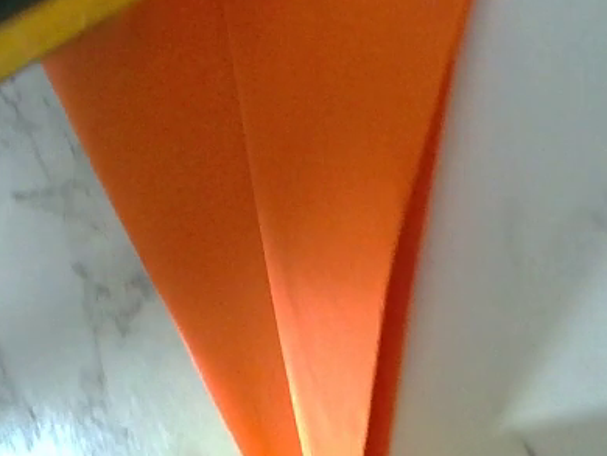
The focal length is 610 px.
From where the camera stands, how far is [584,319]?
0.230 ft

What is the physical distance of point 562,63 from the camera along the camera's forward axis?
0.07 metres

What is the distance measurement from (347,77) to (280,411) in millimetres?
51

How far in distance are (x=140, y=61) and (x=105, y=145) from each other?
18 mm

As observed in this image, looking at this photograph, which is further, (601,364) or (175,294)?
(175,294)

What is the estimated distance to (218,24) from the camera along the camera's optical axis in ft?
0.33

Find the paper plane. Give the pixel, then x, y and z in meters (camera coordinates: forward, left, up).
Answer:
[321, 218], at (0.090, -0.003, 0.001)

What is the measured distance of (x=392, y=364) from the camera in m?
0.08

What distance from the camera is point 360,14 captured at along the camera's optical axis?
0.282 ft

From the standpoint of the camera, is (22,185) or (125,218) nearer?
(125,218)

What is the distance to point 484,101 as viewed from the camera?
78 millimetres

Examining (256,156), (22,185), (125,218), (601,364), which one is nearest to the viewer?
(601,364)

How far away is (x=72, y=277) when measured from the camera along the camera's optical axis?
0.13 meters

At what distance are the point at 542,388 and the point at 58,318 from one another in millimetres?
100

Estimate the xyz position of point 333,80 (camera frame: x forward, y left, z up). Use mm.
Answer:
(88, -4, 21)

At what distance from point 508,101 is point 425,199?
15 millimetres

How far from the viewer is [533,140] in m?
0.07

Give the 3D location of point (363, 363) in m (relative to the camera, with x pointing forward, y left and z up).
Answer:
(0.085, -0.008, -0.019)
